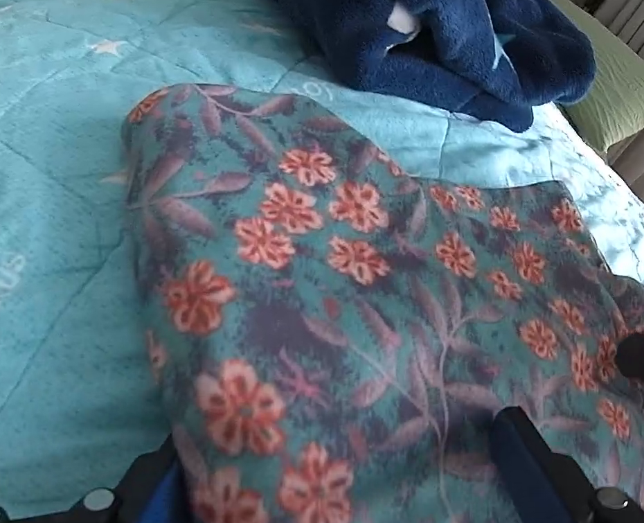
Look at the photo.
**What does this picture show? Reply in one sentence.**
A teal fabric item with orange flowers and purple leaves lies on a light blue quilted bed cover, with a navy fuzzy fabric behind it and black gripper parts at the bottom edge.

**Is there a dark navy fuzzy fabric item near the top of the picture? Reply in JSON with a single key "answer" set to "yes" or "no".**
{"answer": "yes"}

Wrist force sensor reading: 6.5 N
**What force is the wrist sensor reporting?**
6.5 N

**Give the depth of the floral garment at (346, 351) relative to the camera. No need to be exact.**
Approximately 4 inches.

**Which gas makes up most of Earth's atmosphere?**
Nitrogen

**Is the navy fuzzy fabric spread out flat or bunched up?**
Bunched up

